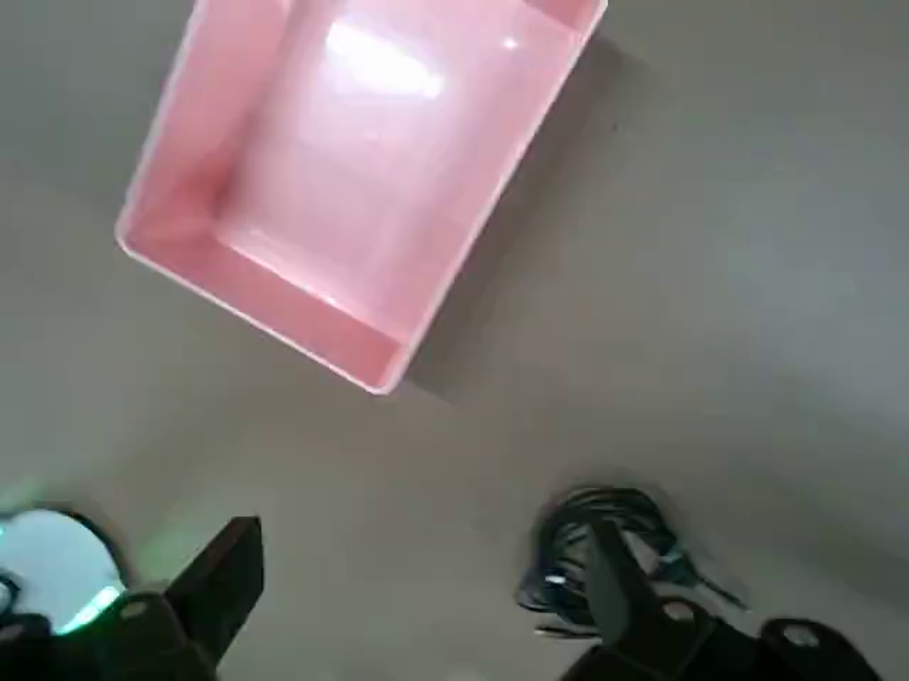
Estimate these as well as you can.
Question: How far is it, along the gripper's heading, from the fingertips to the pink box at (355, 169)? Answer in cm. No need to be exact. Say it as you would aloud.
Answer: Thirty-four centimetres

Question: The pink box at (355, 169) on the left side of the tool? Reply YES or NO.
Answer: YES

